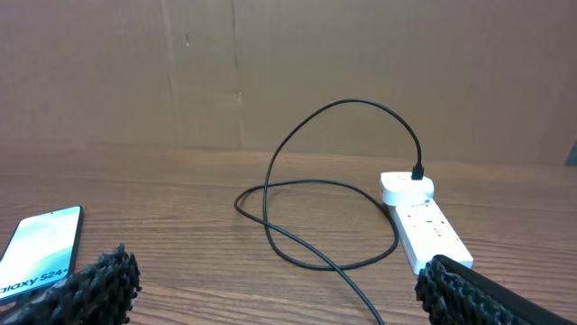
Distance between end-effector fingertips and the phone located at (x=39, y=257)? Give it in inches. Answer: ~15.4 in
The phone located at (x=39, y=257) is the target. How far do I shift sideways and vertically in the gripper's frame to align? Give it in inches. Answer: left 11.5 in and down 6.9 in
